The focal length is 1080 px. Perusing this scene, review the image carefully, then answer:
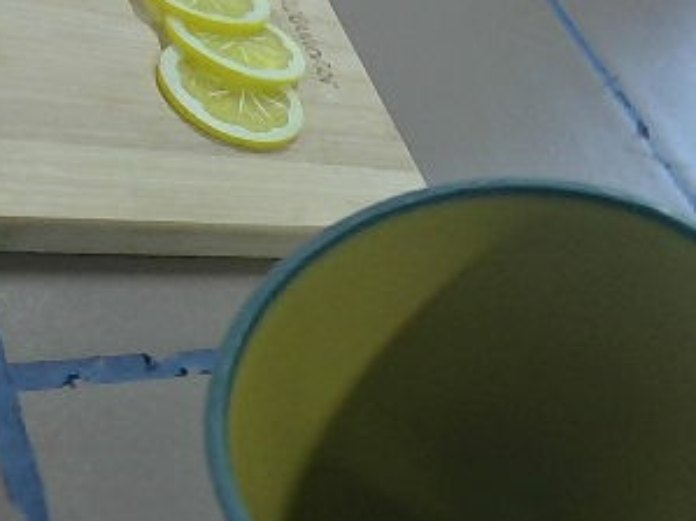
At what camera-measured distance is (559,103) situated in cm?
59.5

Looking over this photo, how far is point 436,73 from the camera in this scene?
555 mm

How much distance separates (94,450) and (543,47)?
404mm

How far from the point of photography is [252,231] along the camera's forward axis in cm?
39.5

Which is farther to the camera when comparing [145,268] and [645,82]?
[645,82]

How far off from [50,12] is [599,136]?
30.2 cm

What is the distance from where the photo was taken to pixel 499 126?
547 mm

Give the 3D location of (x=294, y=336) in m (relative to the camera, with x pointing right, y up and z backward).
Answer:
(-0.008, -0.011, -0.162)

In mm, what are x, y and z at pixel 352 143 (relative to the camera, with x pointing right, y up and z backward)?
(2, 49, -455)

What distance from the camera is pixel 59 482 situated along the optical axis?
30.9 cm

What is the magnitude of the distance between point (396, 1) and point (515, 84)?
7.8 cm

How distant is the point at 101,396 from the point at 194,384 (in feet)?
0.102

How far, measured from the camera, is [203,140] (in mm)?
413

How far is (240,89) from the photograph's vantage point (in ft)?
1.437

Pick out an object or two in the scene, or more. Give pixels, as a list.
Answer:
- cup (520, 503)

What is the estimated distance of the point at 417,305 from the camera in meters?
0.174
